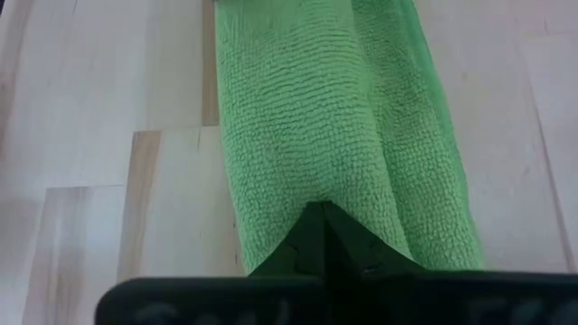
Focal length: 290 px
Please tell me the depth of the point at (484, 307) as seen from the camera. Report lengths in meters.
0.036 m.

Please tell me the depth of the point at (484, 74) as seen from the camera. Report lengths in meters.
0.103 m.

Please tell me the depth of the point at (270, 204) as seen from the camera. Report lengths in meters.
0.102 m.

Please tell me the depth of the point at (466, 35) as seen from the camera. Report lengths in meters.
0.107 m.

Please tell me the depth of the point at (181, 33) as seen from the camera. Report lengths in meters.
0.124 m.

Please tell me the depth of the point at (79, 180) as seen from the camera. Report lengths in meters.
0.117 m.

